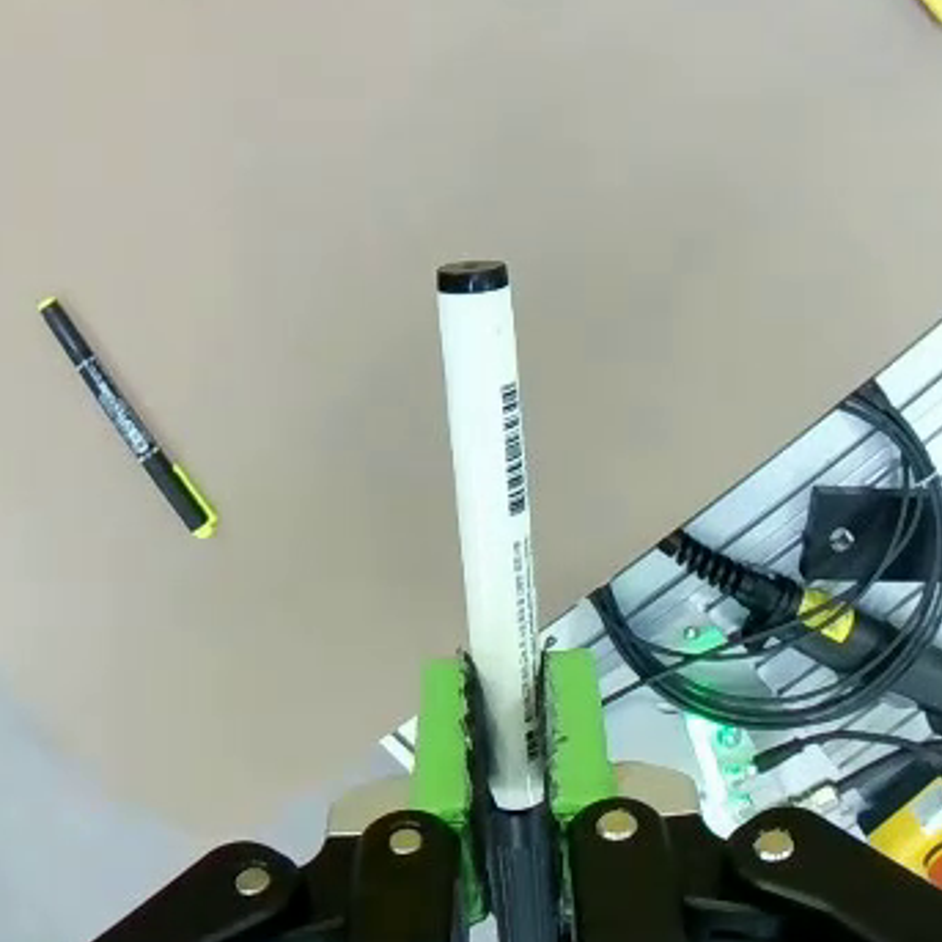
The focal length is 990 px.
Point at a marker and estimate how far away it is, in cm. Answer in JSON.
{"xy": [168, 476], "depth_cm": 45.3}
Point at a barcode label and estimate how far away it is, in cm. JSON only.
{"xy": [512, 391], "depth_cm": 12.7}
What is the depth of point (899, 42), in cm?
38.0
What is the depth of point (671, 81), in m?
0.392
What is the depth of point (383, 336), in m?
0.433
